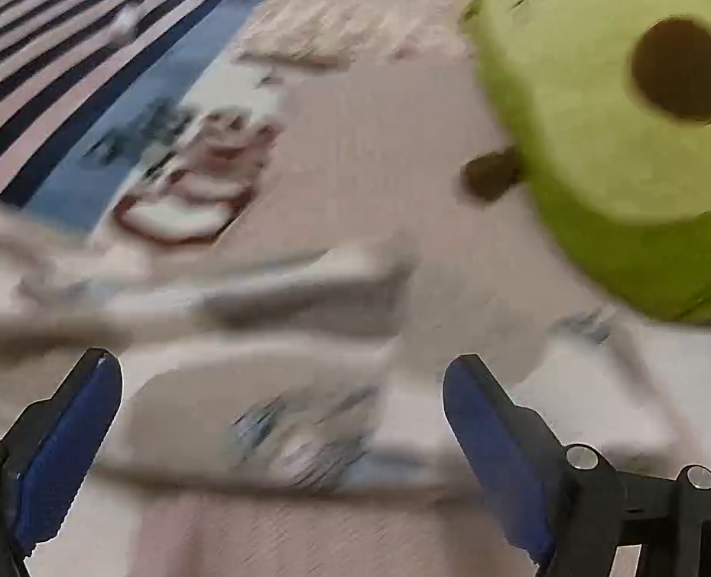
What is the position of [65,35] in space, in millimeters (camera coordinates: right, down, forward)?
(-408, -359, 510)

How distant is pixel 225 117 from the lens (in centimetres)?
45.7

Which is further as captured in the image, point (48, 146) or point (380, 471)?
point (48, 146)

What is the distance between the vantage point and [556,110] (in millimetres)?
305

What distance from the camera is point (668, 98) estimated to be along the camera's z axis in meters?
0.247

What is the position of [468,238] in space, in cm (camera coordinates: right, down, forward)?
(7.3, -3.1, 29.5)

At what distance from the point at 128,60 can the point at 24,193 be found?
291mm

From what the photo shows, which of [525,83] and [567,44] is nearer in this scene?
[567,44]

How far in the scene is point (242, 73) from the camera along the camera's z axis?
53.8 centimetres

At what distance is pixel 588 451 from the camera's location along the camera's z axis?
8.0cm

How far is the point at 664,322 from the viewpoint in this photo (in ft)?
0.891

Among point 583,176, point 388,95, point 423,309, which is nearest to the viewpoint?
point 423,309

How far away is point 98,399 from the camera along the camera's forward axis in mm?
92

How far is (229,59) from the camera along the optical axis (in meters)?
0.565

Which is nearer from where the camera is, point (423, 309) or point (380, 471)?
point (380, 471)

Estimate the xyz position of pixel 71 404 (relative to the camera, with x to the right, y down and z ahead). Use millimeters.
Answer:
(-55, 25, 80)

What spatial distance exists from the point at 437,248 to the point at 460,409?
18.3cm

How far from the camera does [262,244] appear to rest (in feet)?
0.926

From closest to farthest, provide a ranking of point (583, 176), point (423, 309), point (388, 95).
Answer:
point (423, 309), point (583, 176), point (388, 95)

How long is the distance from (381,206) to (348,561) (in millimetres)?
213

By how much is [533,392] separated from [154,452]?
0.564ft
